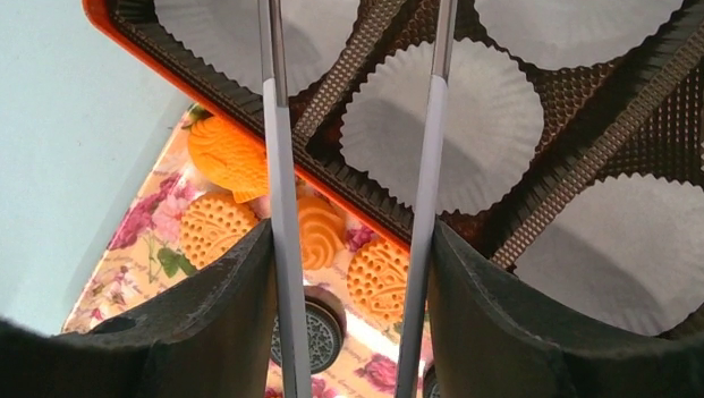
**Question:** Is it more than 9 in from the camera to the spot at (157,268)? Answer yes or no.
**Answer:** yes

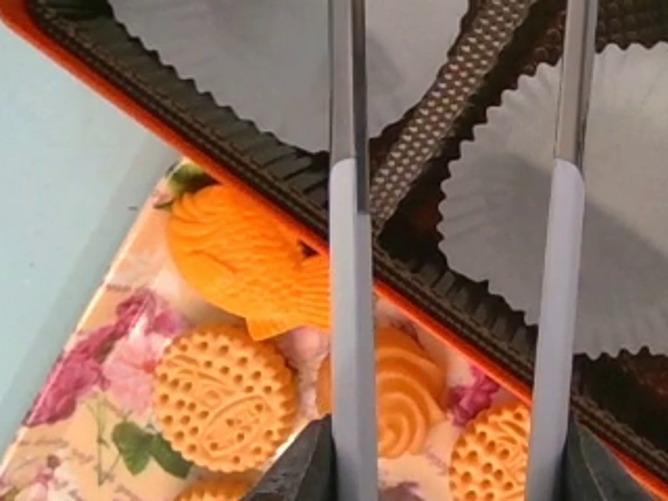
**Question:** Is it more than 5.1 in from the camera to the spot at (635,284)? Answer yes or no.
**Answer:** yes

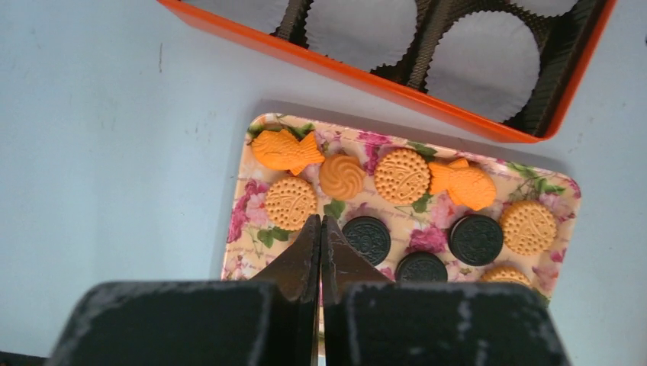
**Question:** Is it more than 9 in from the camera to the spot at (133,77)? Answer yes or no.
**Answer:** yes

